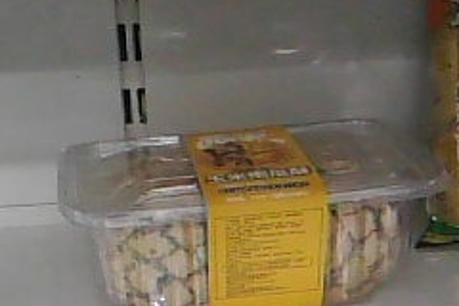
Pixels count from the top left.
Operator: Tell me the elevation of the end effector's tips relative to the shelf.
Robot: ~21 cm
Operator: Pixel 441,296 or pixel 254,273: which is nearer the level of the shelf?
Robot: pixel 441,296
